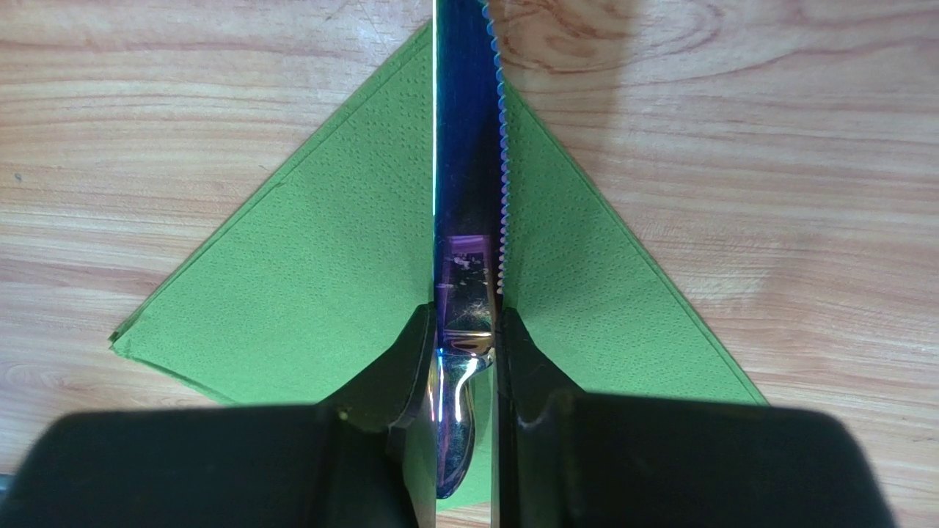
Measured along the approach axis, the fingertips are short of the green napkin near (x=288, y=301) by 14 mm.
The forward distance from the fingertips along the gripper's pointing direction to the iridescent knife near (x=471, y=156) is 7 mm.
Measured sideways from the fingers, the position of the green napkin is 62 mm left.
